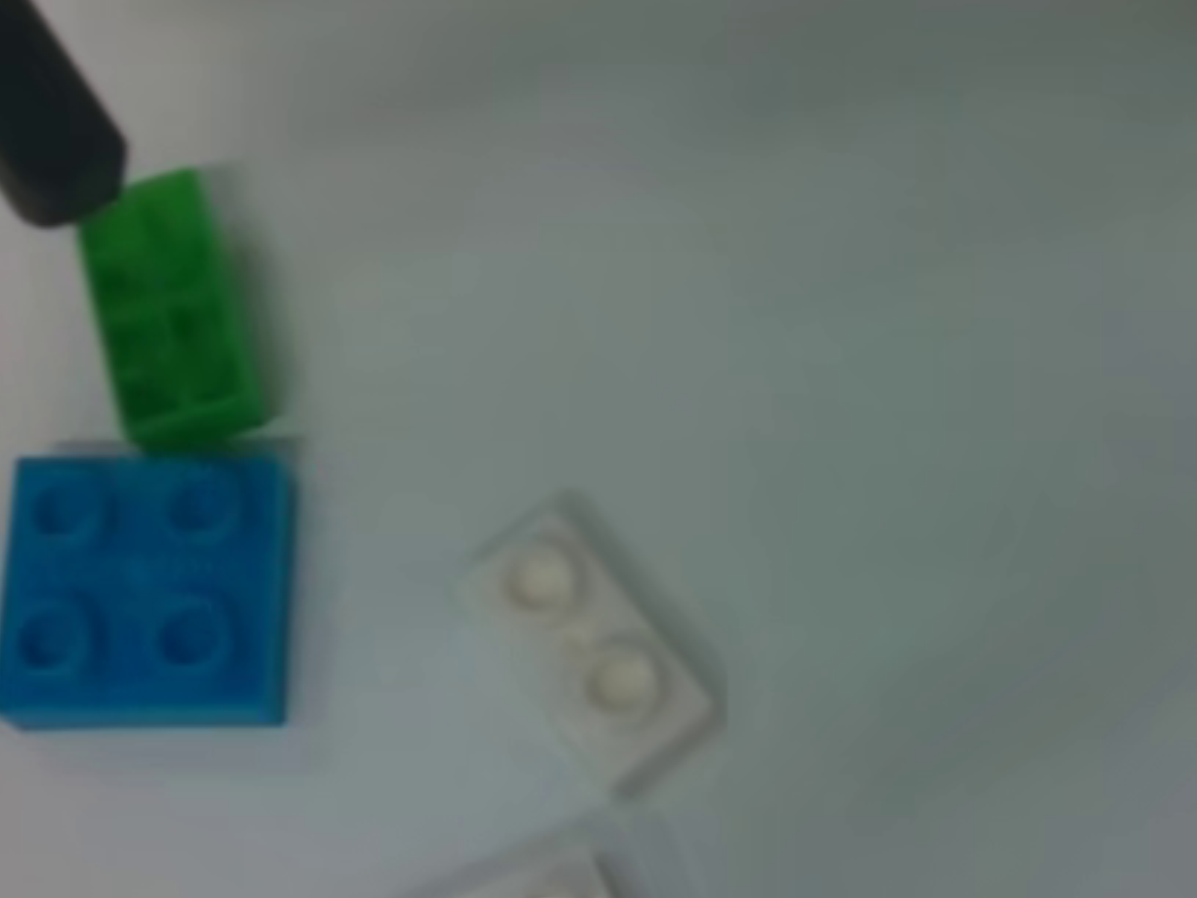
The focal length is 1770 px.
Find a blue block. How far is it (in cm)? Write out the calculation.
Position in the image: (145, 617)
Edge pixels: (4, 591), (288, 591)
Size in pixels = 288 - 4 = 284 px
Physical size ~ 3.1 cm
Depth = focal length * physical size / size in pixels = 1770 * 3.1 / 284 = 19.3 cm
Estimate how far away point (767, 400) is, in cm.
22.1
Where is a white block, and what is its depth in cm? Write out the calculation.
Position in the image: (614, 685)
Edge pixels: (499, 540), (668, 758)
Size in pixels = sqrt((668 - 499)**2 + (758 - 540)**2) = 276 px
Physical size ~ 3.3 cm
Depth = focal length * physical size / size in pixels = 1770 * 3.3 / 276 = 21.2 cm
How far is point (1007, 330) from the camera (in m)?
0.224
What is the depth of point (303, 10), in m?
0.236
